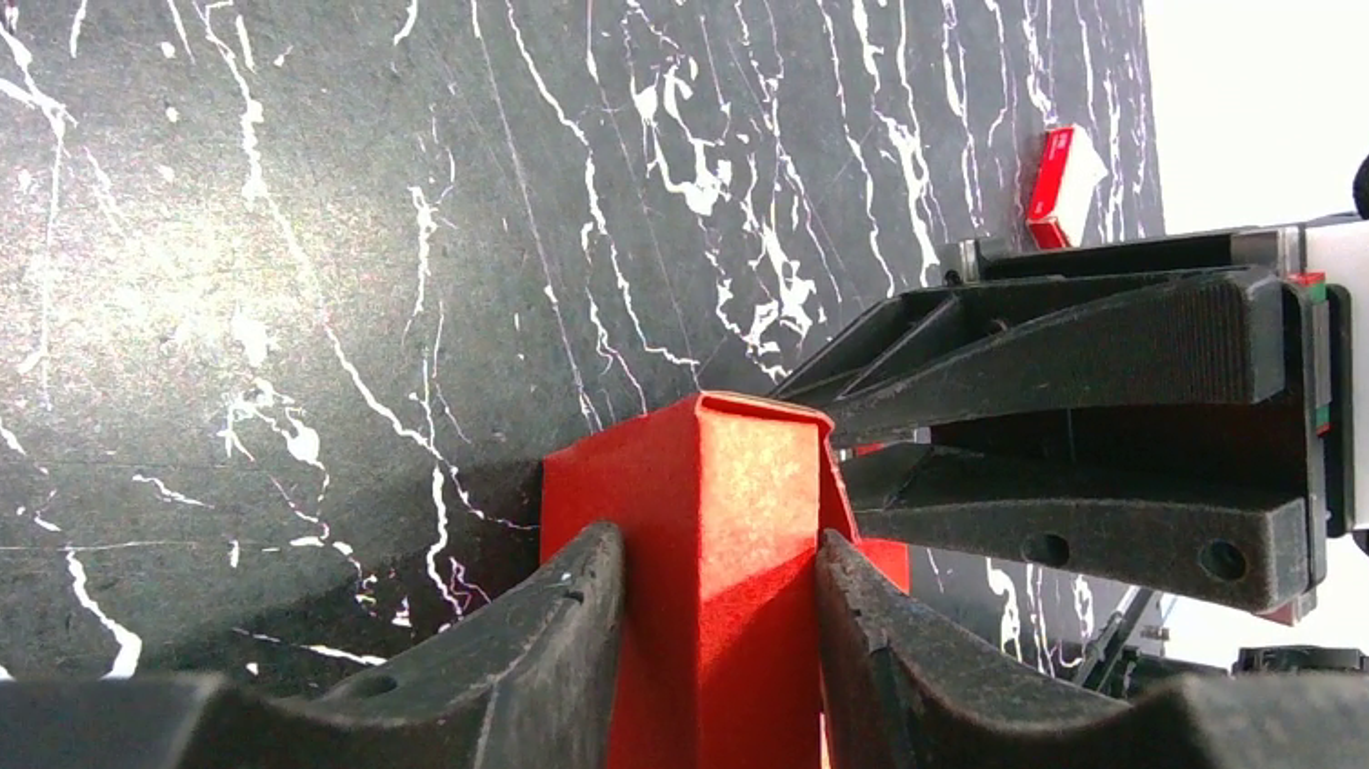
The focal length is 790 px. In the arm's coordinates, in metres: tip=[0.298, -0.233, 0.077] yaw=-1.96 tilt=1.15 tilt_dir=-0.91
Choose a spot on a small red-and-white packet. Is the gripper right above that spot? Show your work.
Small red-and-white packet: at (1071, 173)
Spot straight below the gripper: (524, 522)
Offset right in the picture ≈ 0.328 m
Offset up in the picture ≈ 0.176 m
Picture right, in the arm's axes = (cos(yaw), sin(yaw)) = (cos(-1.96), sin(-1.96)) = (-0.379, -0.925)
Picture up, in the arm's axes = (-sin(yaw), cos(yaw)) = (0.925, -0.379)
Move = offset right × picture right + offset up × picture up = 0.328 × (-0.379, -0.925) + 0.176 × (0.925, -0.379) = (0.038, -0.370) m
Goal = tip + move = (0.298, -0.233) + (0.038, -0.370) = (0.336, -0.603) m
Length of the move = √(0.038² + (-0.370)²) = 0.372 m
Lined up (within 0.02 m)? 0.372 ≥ 0.02, so no
